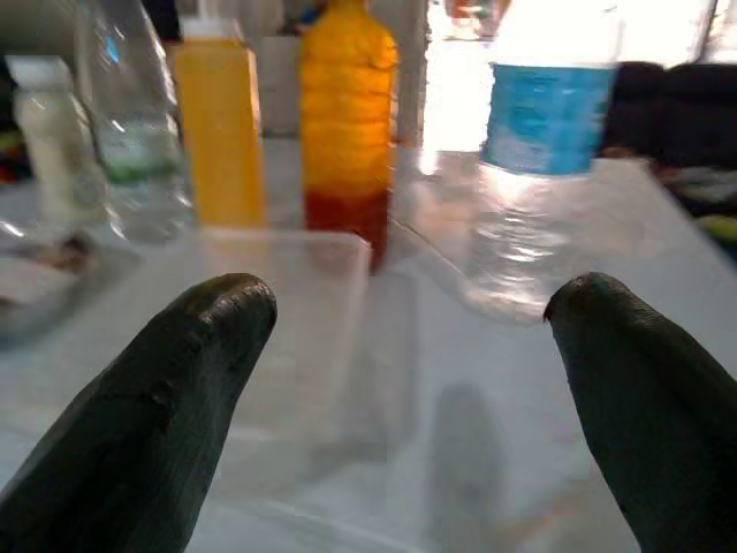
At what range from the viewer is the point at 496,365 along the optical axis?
0.240m

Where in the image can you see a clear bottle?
(131, 127)

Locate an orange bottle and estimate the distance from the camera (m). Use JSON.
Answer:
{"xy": [219, 144], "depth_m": 0.319}

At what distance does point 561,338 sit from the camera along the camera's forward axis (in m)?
0.096

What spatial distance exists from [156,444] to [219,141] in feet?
0.958

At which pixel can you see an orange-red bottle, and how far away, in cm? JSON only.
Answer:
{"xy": [346, 127], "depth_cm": 28.9}

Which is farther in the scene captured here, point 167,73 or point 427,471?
point 167,73

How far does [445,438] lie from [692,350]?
0.464ft

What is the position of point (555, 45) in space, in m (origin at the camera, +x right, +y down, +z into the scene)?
(0.088, -0.106, 0.219)

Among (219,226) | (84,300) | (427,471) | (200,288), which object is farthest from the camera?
(219,226)

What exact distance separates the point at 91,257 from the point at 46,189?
0.152 m

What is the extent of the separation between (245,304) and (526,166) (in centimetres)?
19.6

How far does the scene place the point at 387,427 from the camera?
0.201m

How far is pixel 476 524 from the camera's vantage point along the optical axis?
0.537 ft

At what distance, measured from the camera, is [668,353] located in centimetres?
6.9

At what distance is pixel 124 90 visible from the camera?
33.4 centimetres

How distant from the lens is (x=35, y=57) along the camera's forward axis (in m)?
0.368

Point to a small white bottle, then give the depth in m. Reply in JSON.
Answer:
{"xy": [47, 139], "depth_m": 0.383}

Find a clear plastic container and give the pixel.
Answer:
[287, 333]

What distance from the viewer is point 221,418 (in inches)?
3.03

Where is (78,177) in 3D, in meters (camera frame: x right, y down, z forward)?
(-0.254, -0.082, 0.409)

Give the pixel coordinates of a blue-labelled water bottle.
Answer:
(541, 149)
